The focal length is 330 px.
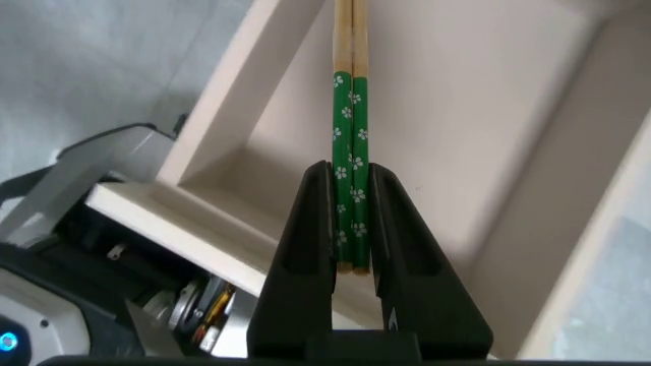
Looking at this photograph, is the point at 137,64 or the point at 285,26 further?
the point at 137,64

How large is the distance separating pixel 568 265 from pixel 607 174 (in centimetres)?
8.7

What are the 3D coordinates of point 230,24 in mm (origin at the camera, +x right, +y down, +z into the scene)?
(-225, -379, 795)

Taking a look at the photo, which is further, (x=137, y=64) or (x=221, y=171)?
(x=137, y=64)

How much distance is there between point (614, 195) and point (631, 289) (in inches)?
30.72

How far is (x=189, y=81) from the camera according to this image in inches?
31.31

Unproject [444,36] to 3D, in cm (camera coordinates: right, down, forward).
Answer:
(14.9, -18.2, 41.1)

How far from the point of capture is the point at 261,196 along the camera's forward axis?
0.415 meters

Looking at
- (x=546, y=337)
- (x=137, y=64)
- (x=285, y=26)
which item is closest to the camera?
(x=546, y=337)

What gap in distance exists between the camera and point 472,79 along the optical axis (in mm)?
411

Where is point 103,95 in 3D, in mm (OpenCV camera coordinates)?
(-534, -212, 798)

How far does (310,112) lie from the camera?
0.415 metres

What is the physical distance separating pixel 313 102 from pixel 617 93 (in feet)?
1.019

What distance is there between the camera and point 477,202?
1.364 feet

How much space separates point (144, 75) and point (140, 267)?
1.571 ft

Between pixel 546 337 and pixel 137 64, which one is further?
pixel 137 64

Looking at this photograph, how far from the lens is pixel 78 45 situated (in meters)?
0.795

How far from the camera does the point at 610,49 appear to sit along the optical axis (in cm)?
35.4

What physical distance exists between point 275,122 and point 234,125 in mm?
81

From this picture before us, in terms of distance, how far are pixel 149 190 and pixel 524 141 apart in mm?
420

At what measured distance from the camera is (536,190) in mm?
360

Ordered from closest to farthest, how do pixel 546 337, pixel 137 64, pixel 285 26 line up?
pixel 546 337
pixel 285 26
pixel 137 64

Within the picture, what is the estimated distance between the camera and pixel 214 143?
31.4 cm
